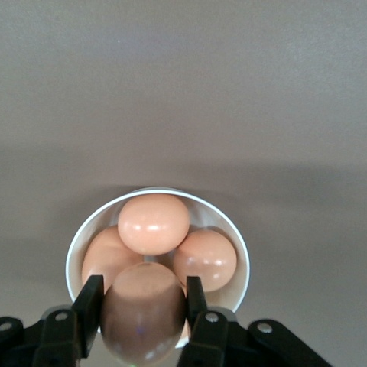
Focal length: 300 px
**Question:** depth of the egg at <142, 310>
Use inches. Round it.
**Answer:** Approximately 5 inches.

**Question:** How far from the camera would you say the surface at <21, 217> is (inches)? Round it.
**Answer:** 9 inches, roughly.

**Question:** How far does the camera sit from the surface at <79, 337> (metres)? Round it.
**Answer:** Maybe 0.12 metres.

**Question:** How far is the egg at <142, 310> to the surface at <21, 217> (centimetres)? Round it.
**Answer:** Roughly 14 centimetres.

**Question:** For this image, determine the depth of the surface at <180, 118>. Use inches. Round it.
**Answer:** I'd say 8 inches.

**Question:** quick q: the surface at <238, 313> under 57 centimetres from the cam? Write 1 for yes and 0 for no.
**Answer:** 1

